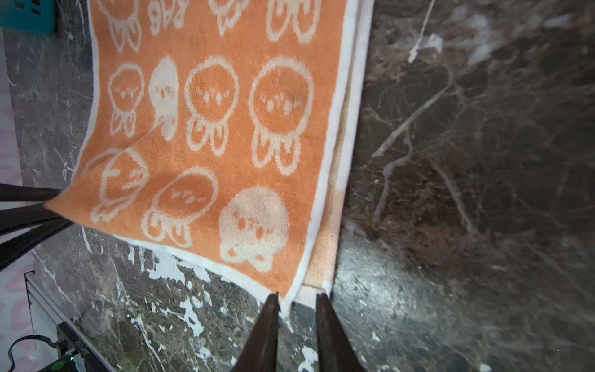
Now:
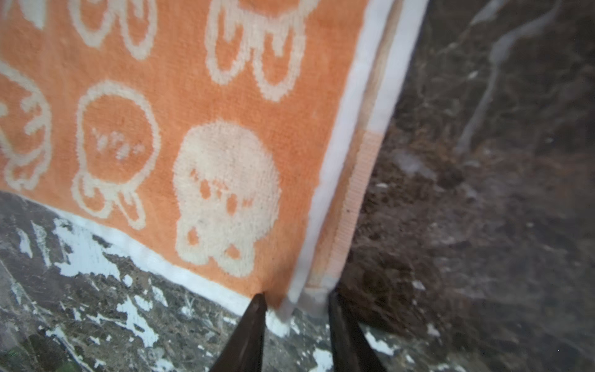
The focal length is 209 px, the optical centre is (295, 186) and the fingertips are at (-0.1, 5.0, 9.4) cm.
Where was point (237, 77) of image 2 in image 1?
[267, 163]
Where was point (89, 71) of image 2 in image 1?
[188, 162]
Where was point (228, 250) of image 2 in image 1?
[257, 257]
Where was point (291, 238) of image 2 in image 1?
[295, 252]
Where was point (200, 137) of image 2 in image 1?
[247, 195]
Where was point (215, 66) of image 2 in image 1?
[256, 159]
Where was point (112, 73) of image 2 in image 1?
[200, 162]
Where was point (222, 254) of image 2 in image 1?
[253, 258]
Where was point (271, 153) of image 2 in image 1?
[285, 203]
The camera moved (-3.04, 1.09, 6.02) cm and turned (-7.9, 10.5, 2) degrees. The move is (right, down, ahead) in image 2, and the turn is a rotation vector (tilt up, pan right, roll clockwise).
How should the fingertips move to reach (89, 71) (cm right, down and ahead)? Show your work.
Match in image 1: (188, 162)
Lens distortion: small
With the camera's turn undone = (188, 162) rotated by (7.9, -10.5, -2) degrees = (129, 132)
Parallax in y = 132 - 71 = 61 px
Pixels from centre = 132 - 186 = -54 px
Depth = (focal length * move down - pixels from centre * move ahead) / parallax = (209 * 1.09 - (-54) * 6.02) / 61 = (227.81 - (-325.08)) / 61 = 552.89 / 61 = 9.1 cm
Right of the camera ≈ -9.0 cm
Down from the camera ≈ -4.7 cm
From the fingertips = (right, down, depth) - fingertips = (-9.0, -4.7, 9.1) - (-0.1, 5.0, 9.4) = (-8.9, -9.7, -0.3) cm
Between the fingers? no
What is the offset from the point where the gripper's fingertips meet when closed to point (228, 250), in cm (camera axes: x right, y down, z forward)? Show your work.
Match in image 1: (257, 257)
Lens distortion: small, but non-square pixels can throw off triangulation
Depth ≈ 9.7 cm
Right of the camera ≈ -3.1 cm
Down from the camera ≈ 2.8 cm
From the fingertips = (right, down, depth) - fingertips = (-3.1, 2.8, 9.7) - (-0.1, 5.0, 9.4) = (-3.0, -2.2, 0.3) cm
Between the fingers? no
